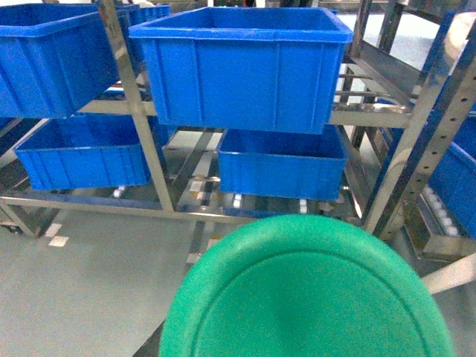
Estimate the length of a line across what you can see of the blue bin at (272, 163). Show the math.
Physical size ≈ 41.4 cm
Edge pixels: (219, 163), (345, 163)
Size in pixels = 345 - 219 = 126 px
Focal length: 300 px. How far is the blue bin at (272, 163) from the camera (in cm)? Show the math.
Depth = focal length × physical size / size in pixels = 300 × 41.4 / 126 = 98.6 cm
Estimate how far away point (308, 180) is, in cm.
101.1
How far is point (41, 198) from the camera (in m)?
1.073
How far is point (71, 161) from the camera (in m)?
1.031
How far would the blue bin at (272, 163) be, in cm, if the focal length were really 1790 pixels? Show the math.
Depth = focal length × physical size / size in pixels = 1790 × 41.4 / 126 = 588.1 cm
